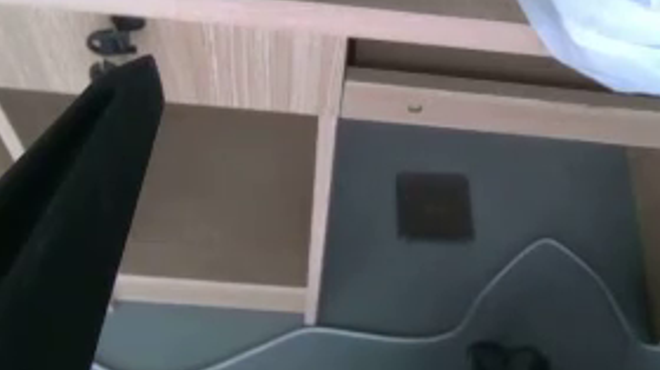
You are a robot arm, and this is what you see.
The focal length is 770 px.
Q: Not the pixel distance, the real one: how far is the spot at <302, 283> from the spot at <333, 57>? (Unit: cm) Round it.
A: My estimate is 52 cm.
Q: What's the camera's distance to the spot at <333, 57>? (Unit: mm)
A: It's about 521 mm away.
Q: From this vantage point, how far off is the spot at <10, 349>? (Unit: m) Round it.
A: I'd estimate 0.09 m.
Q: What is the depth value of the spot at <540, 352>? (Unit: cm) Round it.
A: Roughly 109 cm from the viewpoint.
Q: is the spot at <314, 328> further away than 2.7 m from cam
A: No
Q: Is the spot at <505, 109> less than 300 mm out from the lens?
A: No
